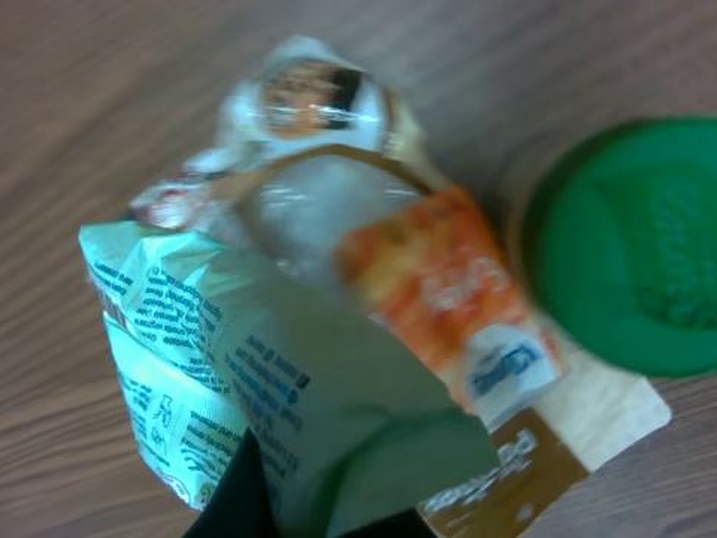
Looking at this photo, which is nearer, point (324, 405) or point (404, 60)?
point (324, 405)

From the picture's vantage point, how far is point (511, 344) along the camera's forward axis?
163 mm

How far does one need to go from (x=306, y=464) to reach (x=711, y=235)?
113mm

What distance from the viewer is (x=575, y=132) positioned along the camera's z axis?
19.5 cm

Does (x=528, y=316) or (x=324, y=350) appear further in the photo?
(x=528, y=316)

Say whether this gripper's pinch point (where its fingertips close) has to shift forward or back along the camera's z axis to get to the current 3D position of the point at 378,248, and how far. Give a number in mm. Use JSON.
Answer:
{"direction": "forward", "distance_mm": 62}

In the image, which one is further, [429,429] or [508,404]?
[508,404]

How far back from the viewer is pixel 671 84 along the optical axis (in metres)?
0.19

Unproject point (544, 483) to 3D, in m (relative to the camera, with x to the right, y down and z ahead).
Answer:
(0.080, 0.093, 0.214)

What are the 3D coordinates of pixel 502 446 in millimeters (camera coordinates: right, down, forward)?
(57, 70, 196)

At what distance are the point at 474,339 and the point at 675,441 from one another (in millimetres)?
129

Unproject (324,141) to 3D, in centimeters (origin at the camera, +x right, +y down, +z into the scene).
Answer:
(-1.3, -4.7, 18.0)

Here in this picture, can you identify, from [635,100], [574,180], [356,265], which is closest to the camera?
[574,180]

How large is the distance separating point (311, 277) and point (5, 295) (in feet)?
0.58

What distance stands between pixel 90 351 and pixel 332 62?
18.6 centimetres

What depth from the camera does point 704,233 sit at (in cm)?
12.1

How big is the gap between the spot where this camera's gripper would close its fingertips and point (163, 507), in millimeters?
213

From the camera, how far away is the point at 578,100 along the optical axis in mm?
193

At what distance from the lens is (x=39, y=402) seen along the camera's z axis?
25.0cm

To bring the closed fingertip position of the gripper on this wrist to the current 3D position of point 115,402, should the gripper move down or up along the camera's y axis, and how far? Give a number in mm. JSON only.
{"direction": "down", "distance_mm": 35}

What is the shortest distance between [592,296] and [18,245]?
0.824 feet

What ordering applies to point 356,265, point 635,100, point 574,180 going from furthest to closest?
1. point 635,100
2. point 356,265
3. point 574,180

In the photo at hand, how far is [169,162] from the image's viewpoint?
0.699ft

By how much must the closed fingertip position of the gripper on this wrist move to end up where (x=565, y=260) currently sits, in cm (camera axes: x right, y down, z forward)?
(5.8, -3.6, 3.0)

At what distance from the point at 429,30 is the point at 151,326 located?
0.16m

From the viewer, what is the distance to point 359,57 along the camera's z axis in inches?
7.72

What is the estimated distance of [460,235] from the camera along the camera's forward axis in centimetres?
15.8
